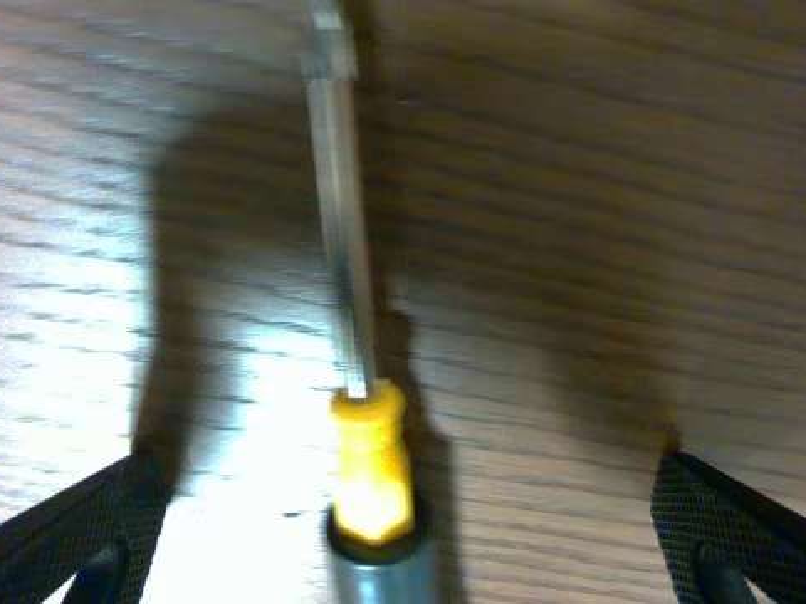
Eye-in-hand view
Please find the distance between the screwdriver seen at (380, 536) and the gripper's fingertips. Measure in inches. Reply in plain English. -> Distance from the fingertips to the screwdriver seen at (380, 536): 0.5 inches.
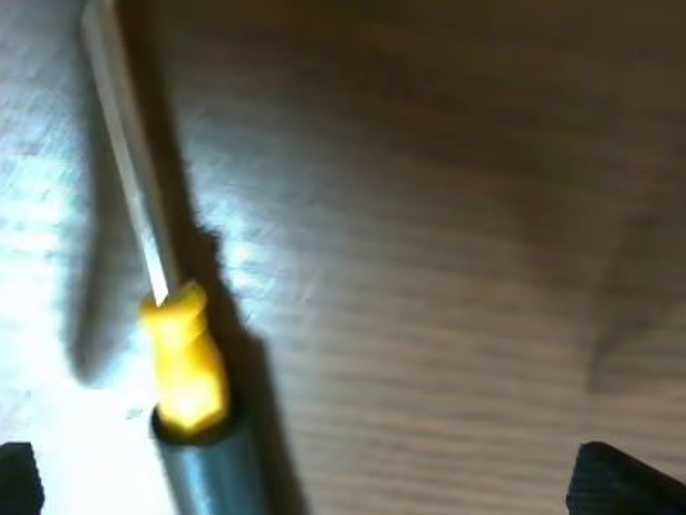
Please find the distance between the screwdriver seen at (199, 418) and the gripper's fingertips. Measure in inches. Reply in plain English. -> Distance from the fingertips to the screwdriver seen at (199, 418): 0.8 inches.
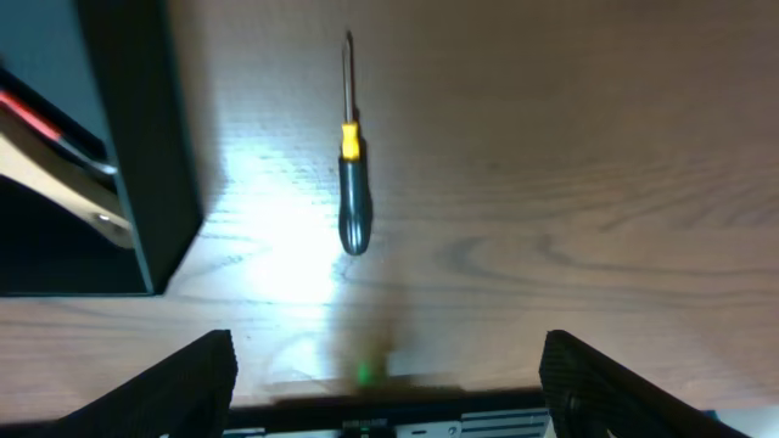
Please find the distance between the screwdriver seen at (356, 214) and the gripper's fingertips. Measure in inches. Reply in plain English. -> Distance from the fingertips to the screwdriver seen at (356, 214): 7.4 inches.
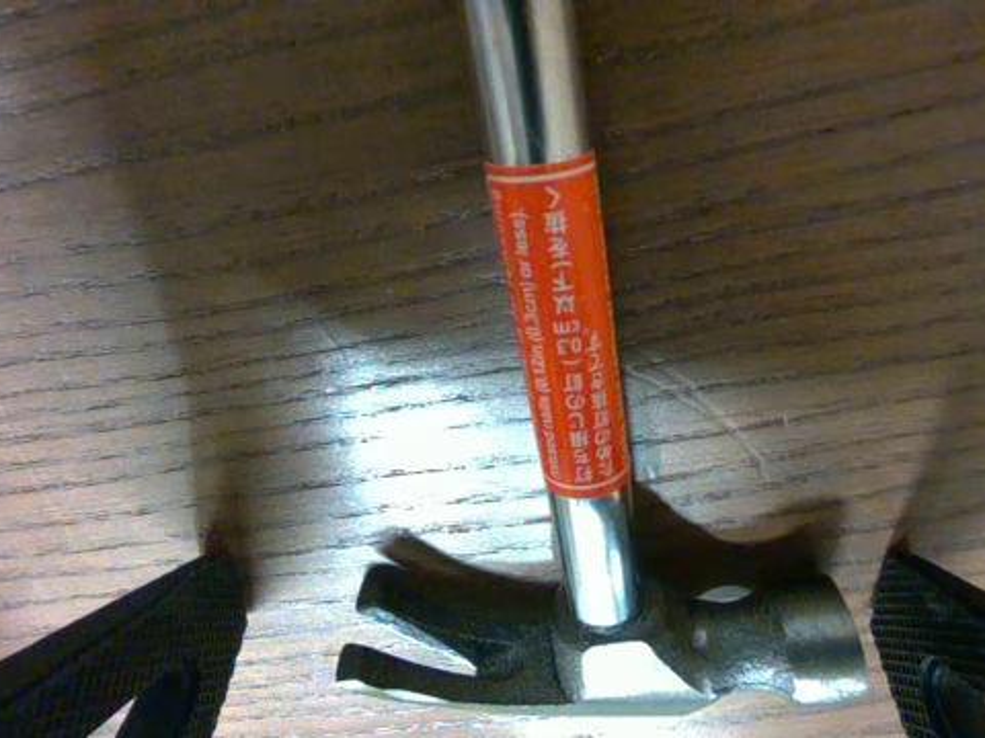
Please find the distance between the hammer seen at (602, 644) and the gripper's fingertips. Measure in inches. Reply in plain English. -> Distance from the fingertips to the hammer seen at (602, 644): 0.5 inches.
